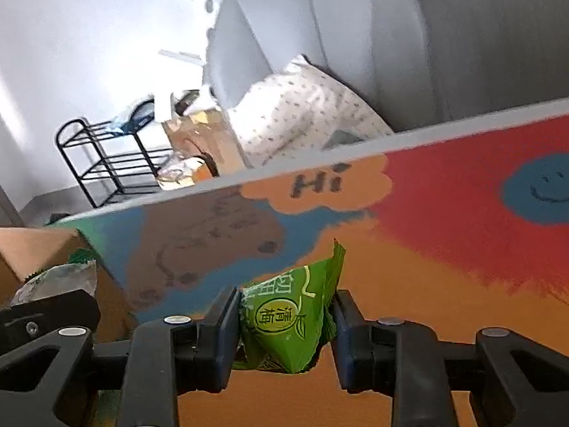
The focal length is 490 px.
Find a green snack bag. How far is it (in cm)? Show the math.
Position in the image: (287, 321)
Endpoints: (242, 300), (328, 309)
Size in pixels = sqrt((328 - 242)^2 + (309 - 300)^2) = 86 px
Real size: about 2.4 cm
Depth = focal length * real size / size in pixels = 490 * 2.4 / 86 = 13.7 cm
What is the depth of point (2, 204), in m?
2.65
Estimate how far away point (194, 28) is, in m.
1.96
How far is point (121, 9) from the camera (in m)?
2.02
